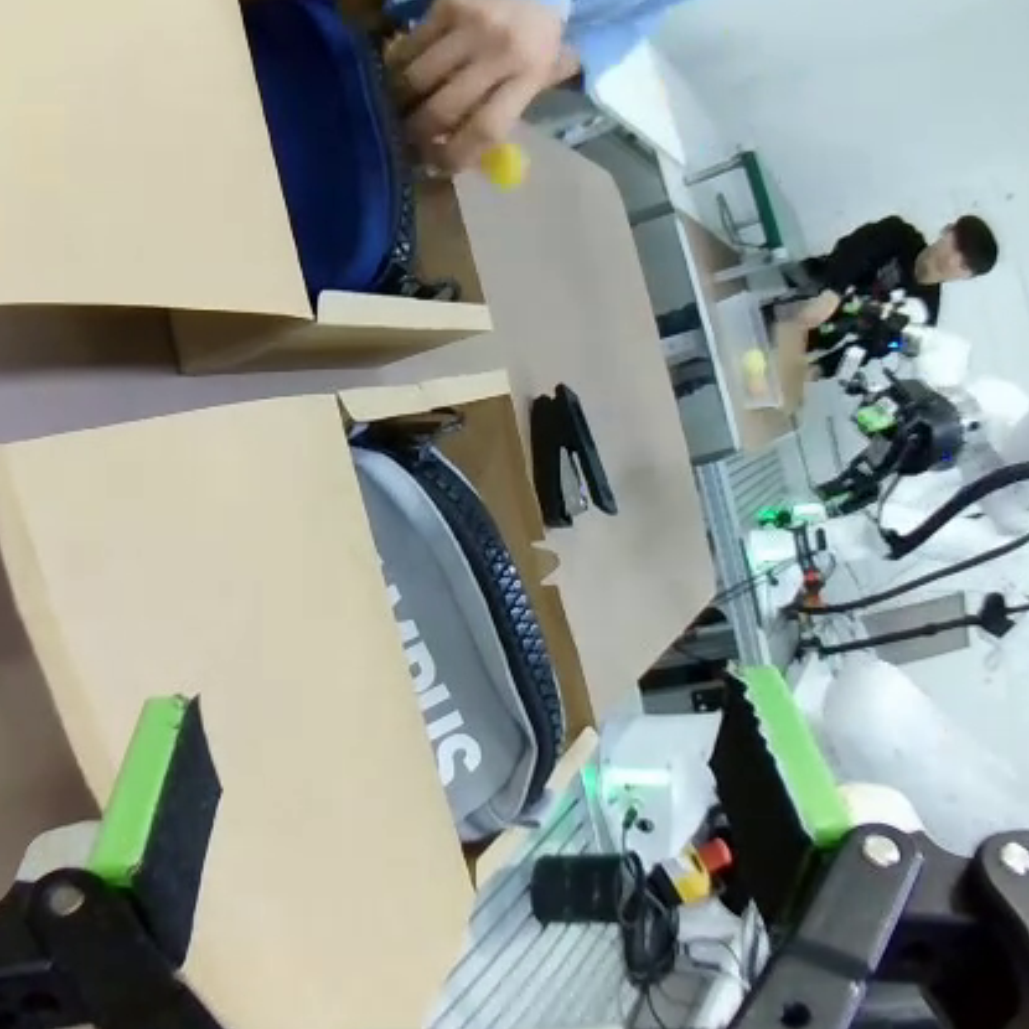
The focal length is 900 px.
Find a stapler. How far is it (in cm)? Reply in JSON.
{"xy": [569, 452], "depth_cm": 77.7}
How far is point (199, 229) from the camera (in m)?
0.33
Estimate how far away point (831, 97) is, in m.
2.79
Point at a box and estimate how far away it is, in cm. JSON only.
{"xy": [102, 90], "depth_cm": 28.8}
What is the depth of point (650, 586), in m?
0.94
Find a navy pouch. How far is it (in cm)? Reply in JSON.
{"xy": [338, 142], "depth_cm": 45.1}
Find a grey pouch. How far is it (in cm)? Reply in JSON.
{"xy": [457, 635], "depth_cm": 41.7}
